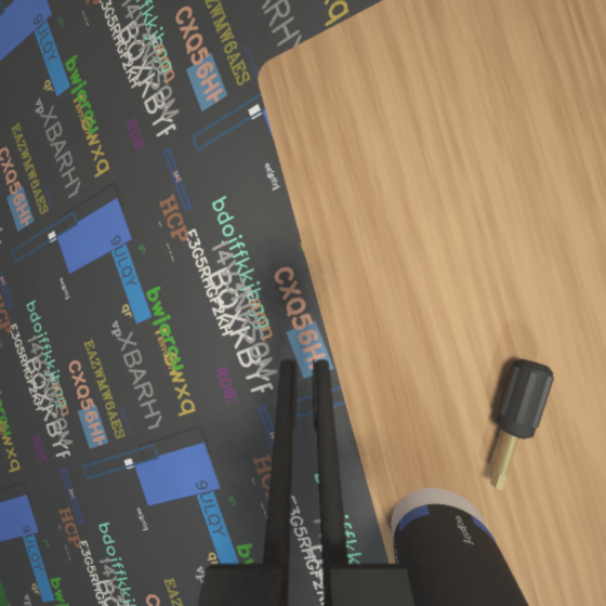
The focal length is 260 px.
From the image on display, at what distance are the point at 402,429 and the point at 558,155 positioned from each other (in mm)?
209

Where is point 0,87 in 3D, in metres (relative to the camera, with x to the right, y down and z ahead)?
(-0.320, -0.229, 0.280)

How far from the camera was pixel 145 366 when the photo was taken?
0.25 metres

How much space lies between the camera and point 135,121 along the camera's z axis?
0.24 meters

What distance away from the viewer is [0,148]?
0.928 ft

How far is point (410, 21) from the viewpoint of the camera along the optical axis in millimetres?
184

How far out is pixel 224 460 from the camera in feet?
0.76

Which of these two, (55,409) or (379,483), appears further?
(55,409)

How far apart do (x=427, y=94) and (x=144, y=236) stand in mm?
255

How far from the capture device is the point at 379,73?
7.49 inches

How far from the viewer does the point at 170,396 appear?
24.3 cm

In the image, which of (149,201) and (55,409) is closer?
(149,201)

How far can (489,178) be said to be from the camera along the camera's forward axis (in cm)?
17.6

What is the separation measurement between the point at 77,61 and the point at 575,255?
448mm

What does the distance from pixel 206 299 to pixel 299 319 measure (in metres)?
0.09

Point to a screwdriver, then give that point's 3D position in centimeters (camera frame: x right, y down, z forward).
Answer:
[519,411], at (13.1, 6.6, 16.0)

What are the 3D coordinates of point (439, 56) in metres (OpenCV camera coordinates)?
(0.094, -0.169, 0.181)
